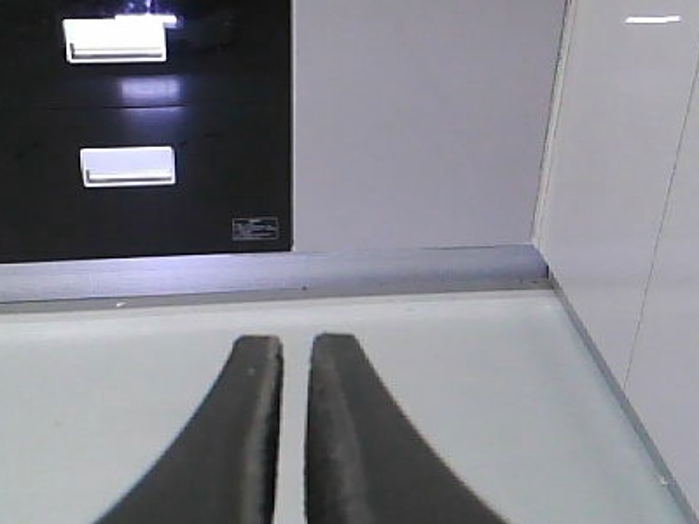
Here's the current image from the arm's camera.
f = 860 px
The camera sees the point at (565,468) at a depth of 1356 millimetres.
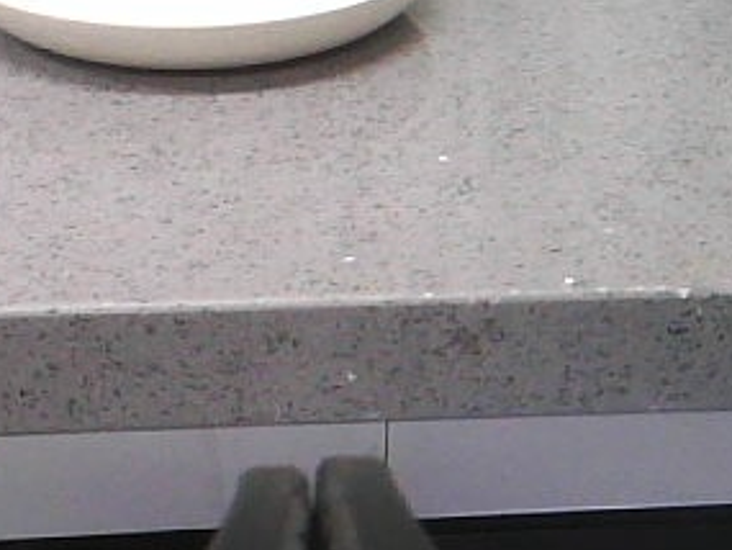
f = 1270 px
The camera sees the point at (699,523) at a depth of 399 millimetres.
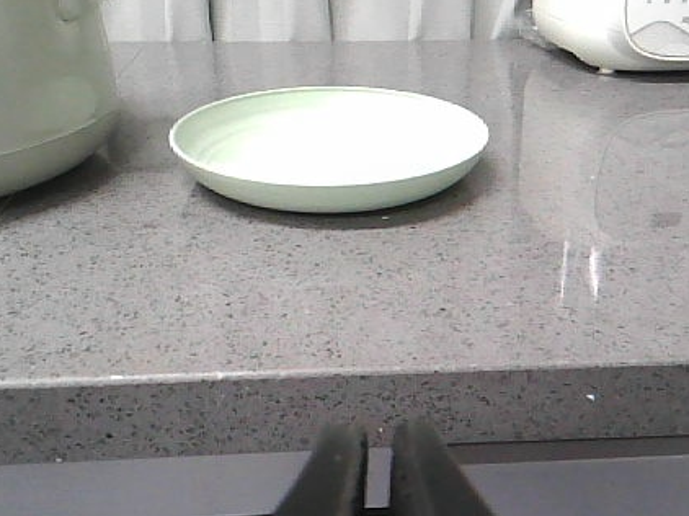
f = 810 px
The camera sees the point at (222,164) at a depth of 517 millimetres.
